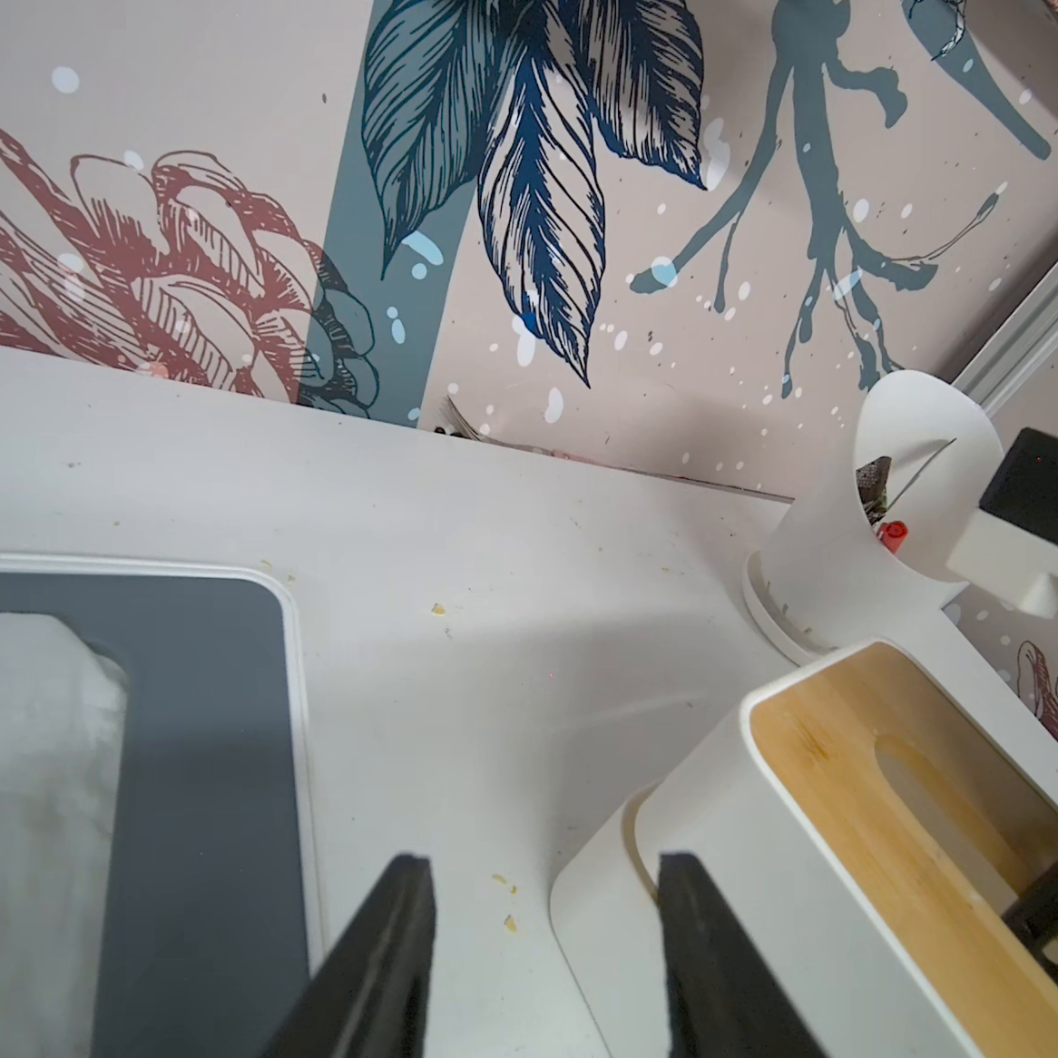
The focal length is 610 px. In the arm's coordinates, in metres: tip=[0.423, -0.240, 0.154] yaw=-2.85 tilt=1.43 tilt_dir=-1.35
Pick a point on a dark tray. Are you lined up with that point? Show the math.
Dark tray: at (200, 755)
Going straight down, the gripper lands: below the image
Error right in the image ≈ -0.075 m
Error up in the image ≈ 0.089 m
Image right, in the arm's axes = (cos(yaw), sin(yaw)) = (cos(-2.85), sin(-2.85)) = (-0.958, -0.287)
Image up, in the arm's axes = (-sin(yaw), cos(yaw)) = (0.287, -0.958)
Move = error right * image right + error up * image up = -0.075 * (-0.958, -0.287) + 0.089 * (0.287, -0.958) = (0.097, -0.064) m
Target = tip + move = (0.423, -0.240) + (0.097, -0.064) = (0.520, -0.304) m
Distance to move = sqrt(0.097^2 + (-0.064)^2) = 0.116 m
Lined up (within 0.02 m)? 0.116 >= 0.02, so no
